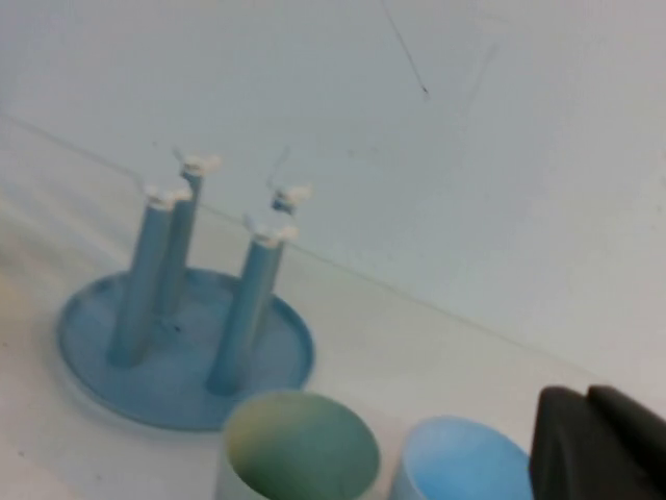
How distant is the surface at (659, 336) from the surface at (292, 452)? Approx. 37 centimeters
How distant is the surface at (571, 82) from the surface at (487, 439)? Approx. 32 centimeters
How distant is the surface at (220, 179) from the surface at (657, 460)? Approx. 59 centimeters
Quick sanity check: the surface at (659, 336) more than 100 centimeters out from the camera? Yes or no? No
What distance is the surface at (571, 82) from the camera at? Approx. 50 centimeters
